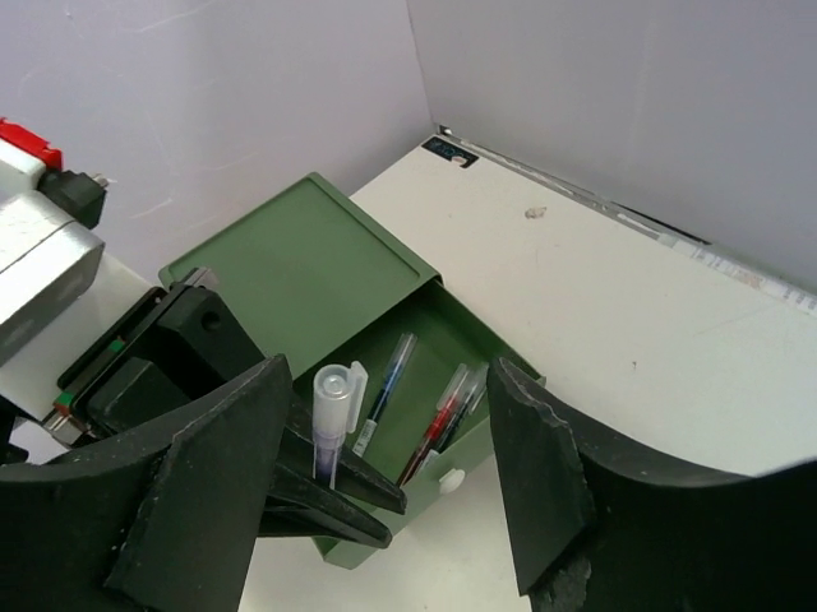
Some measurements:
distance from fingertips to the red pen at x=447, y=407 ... 25.4 cm
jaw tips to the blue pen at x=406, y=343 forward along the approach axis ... 17.3 cm
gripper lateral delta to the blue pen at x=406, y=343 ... right: 0.3 cm
